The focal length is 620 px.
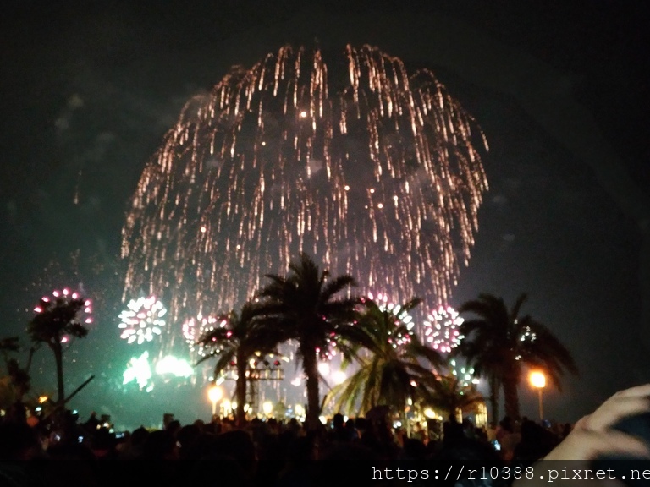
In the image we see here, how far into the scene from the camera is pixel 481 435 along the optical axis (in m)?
13.7

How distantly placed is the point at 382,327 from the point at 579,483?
27.7m

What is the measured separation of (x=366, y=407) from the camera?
2668 cm

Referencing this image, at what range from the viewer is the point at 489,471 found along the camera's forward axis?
4432 millimetres

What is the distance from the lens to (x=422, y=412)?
29950mm

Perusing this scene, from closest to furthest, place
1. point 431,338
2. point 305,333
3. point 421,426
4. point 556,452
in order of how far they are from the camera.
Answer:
point 556,452 < point 305,333 < point 421,426 < point 431,338

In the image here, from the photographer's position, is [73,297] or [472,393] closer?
[73,297]

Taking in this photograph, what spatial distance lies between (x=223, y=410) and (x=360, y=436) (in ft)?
105

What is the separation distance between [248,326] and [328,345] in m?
6.95

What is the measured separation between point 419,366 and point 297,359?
6589 mm

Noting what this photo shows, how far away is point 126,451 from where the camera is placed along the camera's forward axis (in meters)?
6.74

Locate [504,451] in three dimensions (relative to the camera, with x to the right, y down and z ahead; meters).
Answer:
(2.50, 2.90, 8.64)

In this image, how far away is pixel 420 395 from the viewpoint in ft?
91.7

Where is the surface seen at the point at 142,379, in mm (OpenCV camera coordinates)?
(-21040, 15715, 70668)

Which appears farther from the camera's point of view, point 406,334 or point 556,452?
point 406,334

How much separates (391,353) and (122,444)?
2130 centimetres

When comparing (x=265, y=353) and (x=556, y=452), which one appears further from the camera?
(x=265, y=353)

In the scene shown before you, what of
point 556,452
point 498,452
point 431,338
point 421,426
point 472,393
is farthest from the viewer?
point 431,338

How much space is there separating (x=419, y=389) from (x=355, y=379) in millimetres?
2941

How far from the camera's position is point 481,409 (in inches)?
1583

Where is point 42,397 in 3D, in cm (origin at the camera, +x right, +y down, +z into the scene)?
(-1855, 1018, 4013)

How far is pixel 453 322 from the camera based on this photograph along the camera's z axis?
5658cm

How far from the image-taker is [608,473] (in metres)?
1.31
